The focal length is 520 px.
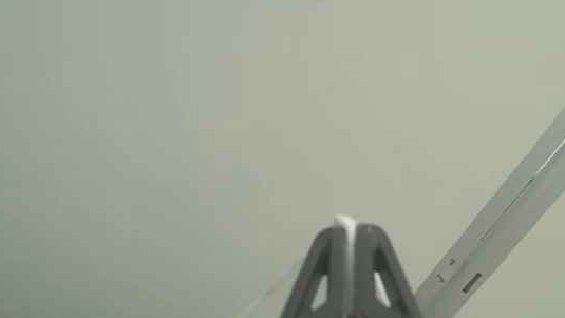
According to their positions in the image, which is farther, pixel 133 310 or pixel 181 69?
pixel 133 310

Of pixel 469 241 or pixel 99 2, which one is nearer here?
pixel 99 2

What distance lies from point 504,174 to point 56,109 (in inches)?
21.33

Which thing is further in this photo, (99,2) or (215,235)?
(215,235)

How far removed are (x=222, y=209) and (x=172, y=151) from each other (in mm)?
92

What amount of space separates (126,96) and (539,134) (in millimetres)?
495

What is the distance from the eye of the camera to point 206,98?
60.7cm

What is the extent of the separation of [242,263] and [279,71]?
252mm

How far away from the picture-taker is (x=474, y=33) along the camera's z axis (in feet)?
1.92

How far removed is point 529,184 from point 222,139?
1.299ft

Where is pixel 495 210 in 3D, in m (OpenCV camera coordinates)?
(0.282, 0.068, 0.658)

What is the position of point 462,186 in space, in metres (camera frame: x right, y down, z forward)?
(0.229, 0.035, 0.643)

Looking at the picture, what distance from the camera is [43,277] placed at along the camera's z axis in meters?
0.68

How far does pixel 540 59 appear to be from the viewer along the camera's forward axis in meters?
0.60

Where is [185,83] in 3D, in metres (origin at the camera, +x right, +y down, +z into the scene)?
(-0.107, -0.082, 0.602)

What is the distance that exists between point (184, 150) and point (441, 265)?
1.215 feet

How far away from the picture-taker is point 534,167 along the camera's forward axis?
64.0 centimetres

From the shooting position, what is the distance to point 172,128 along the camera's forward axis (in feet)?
2.02

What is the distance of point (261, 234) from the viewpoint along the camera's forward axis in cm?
66.1

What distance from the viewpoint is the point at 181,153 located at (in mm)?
627

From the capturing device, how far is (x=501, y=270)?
2.251 ft
